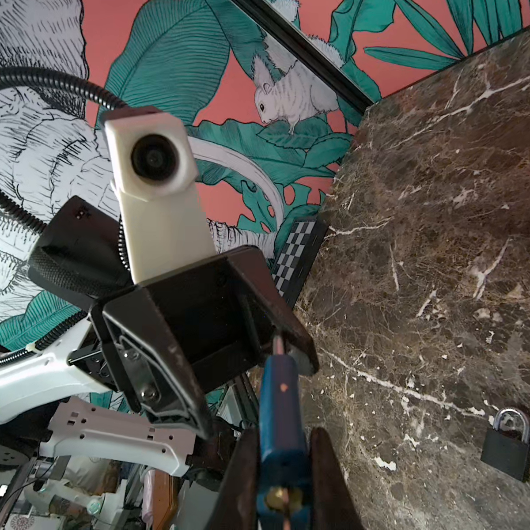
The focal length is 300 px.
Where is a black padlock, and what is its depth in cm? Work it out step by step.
Position in the image: (505, 453)
Endpoints: (502, 471), (517, 409)
Apparent span = sqrt((517 - 502)^2 + (471 - 409)^2) = 64 px
Real span ≈ 5.1 cm
Distance = focal length * real span / apparent span = 300 * 5.1 / 64 = 23.9 cm
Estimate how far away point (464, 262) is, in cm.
35.9
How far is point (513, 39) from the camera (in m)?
0.430
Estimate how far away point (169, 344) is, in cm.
11.7
